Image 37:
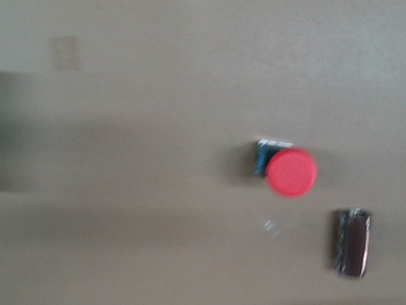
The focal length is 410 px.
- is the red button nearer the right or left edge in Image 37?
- right
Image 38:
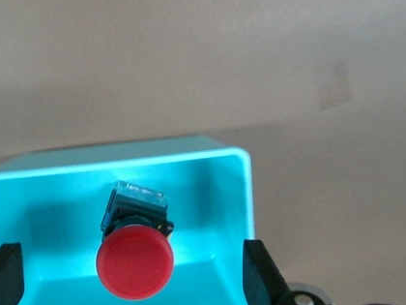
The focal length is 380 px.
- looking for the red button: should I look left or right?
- left
